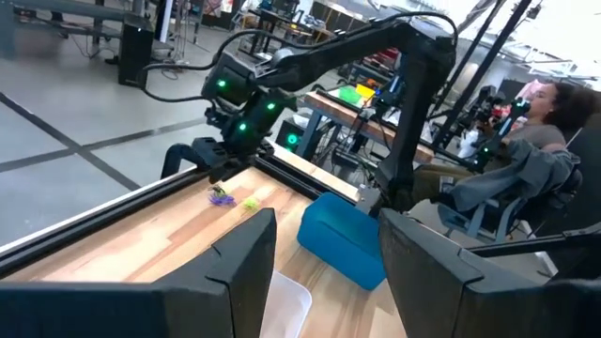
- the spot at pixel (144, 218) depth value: 18.9 inches
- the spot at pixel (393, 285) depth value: 3.6 inches
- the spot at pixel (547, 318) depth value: 1.6 inches
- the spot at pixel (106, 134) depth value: 84.7 inches
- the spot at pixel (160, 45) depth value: 150.7 inches
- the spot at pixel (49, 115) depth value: 82.2 inches
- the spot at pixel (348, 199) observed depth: 30.0 inches
